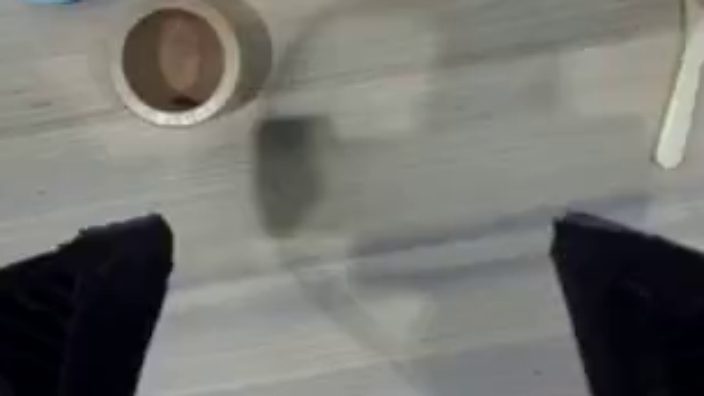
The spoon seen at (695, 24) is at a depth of 16.4in.
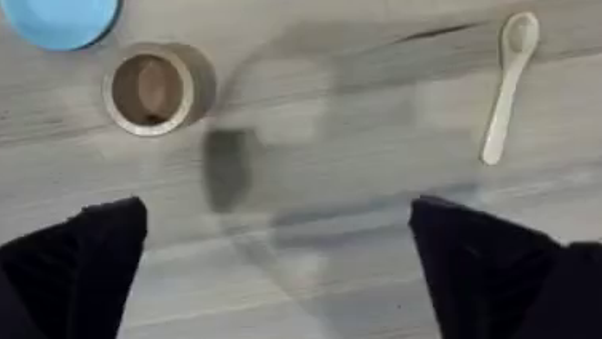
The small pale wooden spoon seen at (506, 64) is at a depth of 16.9in.
